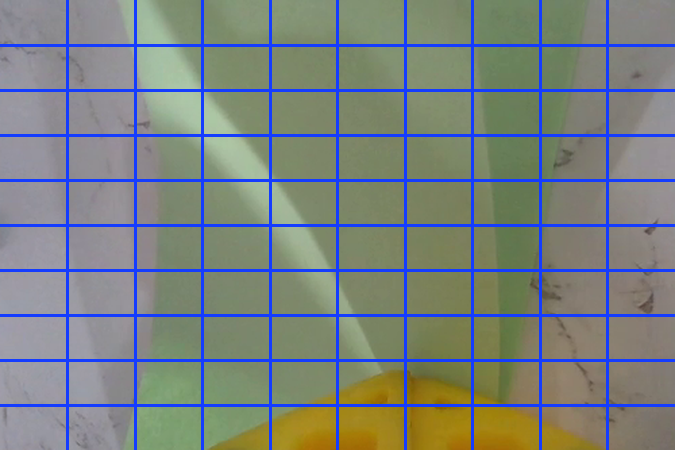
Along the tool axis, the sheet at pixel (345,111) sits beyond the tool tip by 0.9 cm.
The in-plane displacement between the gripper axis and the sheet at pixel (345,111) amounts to 1.1 cm left and 5.0 cm up.
